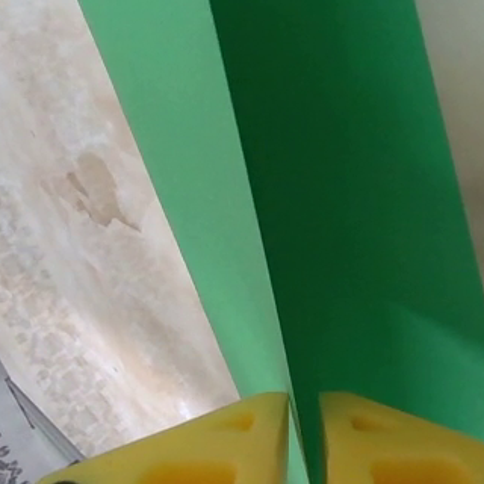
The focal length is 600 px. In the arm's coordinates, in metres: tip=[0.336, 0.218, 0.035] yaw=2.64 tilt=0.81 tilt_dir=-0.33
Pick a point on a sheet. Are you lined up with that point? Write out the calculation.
Sheet: pixel (318, 127)
Going straight down, the gripper lands at: (343, 386)
Offset right in the image ≈ -0.011 m
Offset up in the image ≈ 0.042 m
Image right, in the arm's axes = (cos(yaw), sin(yaw)) = (cos(2.64), sin(2.64)) = (-0.877, 0.481)
Image up, in the arm's axes = (-sin(yaw), cos(yaw)) = (-0.481, -0.877)
Move = offset right × image right + offset up × image up = -0.011 × (-0.877, 0.481) + 0.042 × (-0.481, -0.877) = (-0.011, -0.042) m
Goal = tip + move = (0.336, 0.218) + (-0.011, -0.042) = (0.325, 0.176) m
Distance to move = √((-0.011)² + (-0.042)²) = 0.043 m
Lined up (within 0.02 m)? 0.043 ≥ 0.02, so no
